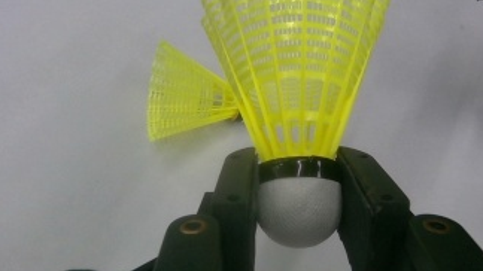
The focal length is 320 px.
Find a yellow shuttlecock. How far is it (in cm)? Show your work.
Location: (191, 99)
Edge pixels: (172, 47), (194, 127)
Size in pixels = √((194 − 172)² + (127 − 47)²) = 83 px
Real size ≈ 5.2 cm
Depth = focal length × real size ÷ size in pixels = 320 × 5.2 ÷ 83 = 20.0 cm
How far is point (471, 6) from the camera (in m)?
0.367
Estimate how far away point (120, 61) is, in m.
0.248
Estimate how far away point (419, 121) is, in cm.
28.7
